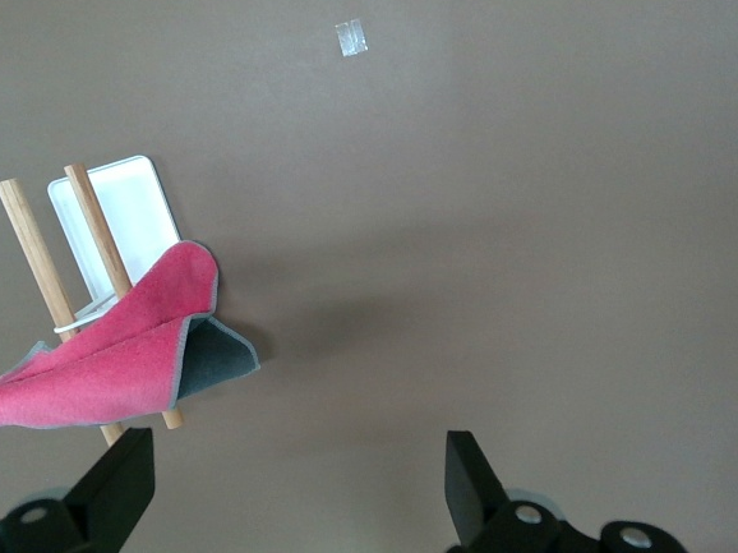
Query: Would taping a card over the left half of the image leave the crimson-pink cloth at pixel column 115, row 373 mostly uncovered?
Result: no
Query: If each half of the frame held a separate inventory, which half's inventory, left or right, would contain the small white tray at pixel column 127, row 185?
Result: left
